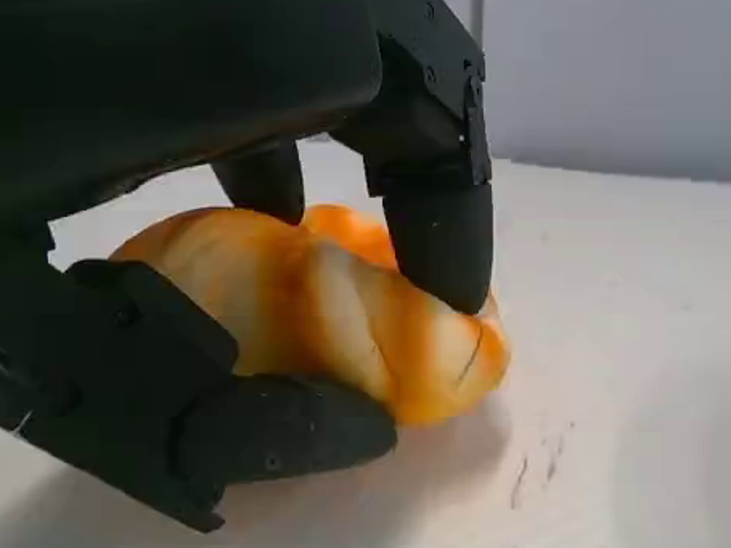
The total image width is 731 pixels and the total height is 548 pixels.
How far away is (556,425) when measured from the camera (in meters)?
0.185

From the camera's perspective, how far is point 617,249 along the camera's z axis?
30.5 cm

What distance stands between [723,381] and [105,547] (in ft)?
0.614

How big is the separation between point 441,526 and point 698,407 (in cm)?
9.4

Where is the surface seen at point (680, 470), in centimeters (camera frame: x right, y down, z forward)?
(8.4, 5.2, 16.5)

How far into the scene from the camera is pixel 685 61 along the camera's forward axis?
1.250 feet

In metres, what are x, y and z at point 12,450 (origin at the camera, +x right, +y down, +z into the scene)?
(-0.100, 0.050, 0.182)

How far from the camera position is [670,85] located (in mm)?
390

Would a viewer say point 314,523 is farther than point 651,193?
No

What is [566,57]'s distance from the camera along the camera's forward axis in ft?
1.330

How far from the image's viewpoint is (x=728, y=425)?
181 millimetres

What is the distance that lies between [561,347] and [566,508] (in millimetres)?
80

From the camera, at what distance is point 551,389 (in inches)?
7.94

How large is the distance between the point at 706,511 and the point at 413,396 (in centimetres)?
8.1

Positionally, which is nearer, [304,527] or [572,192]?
[304,527]

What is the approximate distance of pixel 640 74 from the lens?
15.50 inches

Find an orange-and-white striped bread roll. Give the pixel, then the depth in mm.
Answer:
(320,312), 125 mm

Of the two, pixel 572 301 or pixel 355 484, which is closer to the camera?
pixel 355 484
